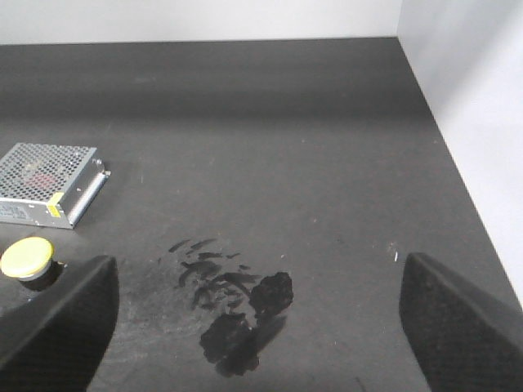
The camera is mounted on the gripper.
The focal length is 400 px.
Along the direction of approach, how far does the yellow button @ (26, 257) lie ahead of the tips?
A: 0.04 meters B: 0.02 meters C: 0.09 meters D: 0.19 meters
D

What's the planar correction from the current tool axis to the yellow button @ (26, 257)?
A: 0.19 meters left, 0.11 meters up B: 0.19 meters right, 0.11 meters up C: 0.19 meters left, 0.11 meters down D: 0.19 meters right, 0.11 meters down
C

